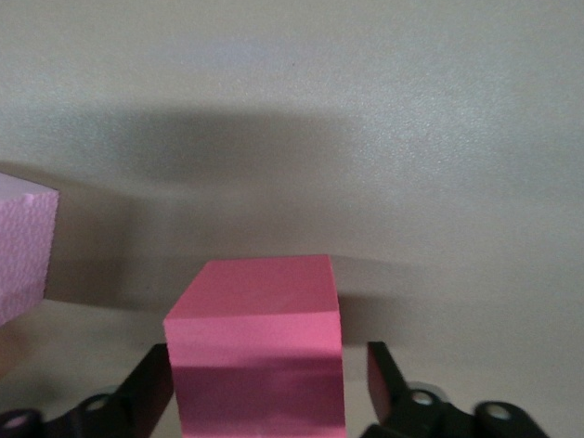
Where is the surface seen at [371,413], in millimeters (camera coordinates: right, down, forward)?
(44, 106, 194)

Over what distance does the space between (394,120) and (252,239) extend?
0.282 ft

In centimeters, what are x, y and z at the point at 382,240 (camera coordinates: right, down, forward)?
(4.4, 1.1, 17.3)

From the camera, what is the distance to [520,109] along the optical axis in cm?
15.7

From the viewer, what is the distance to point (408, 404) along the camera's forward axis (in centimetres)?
10.4

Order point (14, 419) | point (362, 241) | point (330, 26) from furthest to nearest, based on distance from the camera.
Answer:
point (362, 241), point (330, 26), point (14, 419)

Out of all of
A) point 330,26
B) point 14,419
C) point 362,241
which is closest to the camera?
point 14,419

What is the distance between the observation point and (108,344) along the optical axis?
19.0 cm

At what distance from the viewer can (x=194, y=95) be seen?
0.16m

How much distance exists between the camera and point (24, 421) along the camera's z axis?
9.8cm

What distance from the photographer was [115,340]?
7.43 inches

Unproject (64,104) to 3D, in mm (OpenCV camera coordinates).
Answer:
(-104, -52, 164)

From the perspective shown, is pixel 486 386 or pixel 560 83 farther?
pixel 486 386

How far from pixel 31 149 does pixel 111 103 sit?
0.05 m

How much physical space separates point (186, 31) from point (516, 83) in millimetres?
146

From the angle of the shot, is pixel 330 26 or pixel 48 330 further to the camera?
pixel 48 330

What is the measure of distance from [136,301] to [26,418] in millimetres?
87

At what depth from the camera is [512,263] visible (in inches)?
6.81

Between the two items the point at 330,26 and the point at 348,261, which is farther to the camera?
the point at 348,261

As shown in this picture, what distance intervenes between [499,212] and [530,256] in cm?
2.8

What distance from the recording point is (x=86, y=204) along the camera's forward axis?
0.569 feet

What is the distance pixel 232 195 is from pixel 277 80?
0.06 metres

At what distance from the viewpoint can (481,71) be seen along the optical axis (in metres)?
0.15
